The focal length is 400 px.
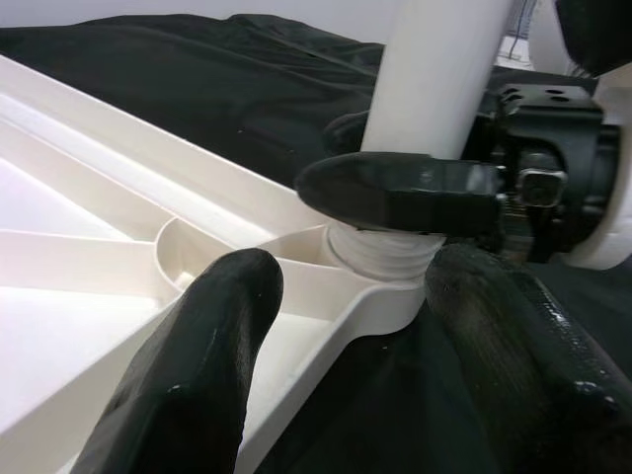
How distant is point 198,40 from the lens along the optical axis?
46.2 centimetres

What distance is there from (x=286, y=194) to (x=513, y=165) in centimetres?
10.3

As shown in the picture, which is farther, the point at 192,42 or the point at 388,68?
the point at 192,42

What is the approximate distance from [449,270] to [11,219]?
23.9 cm

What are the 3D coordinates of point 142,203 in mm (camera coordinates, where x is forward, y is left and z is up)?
(214, 95, 16)

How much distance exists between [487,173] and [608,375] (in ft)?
0.262

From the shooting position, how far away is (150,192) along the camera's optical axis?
0.220 meters

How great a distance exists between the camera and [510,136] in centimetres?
13.4

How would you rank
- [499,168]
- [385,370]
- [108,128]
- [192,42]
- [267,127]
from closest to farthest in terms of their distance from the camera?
[499,168] → [385,370] → [108,128] → [267,127] → [192,42]

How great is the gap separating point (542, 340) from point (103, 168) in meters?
0.242

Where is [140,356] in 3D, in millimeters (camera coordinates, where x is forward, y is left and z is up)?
(63, 29, -20)

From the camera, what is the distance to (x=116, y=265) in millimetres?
174

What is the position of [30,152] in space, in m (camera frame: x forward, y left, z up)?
(0.248, 0.183, 0.051)

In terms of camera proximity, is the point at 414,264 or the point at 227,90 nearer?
the point at 414,264

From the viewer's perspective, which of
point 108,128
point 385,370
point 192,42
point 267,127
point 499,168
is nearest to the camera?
point 499,168

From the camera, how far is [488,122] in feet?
0.497

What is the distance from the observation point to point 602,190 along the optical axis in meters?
0.124

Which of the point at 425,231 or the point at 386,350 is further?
the point at 386,350

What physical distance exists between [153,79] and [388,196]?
32.9 centimetres

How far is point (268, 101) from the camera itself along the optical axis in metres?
0.369

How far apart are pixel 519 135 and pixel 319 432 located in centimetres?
12.7

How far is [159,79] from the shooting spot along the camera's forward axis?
1.220ft

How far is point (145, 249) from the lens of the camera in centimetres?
17.3
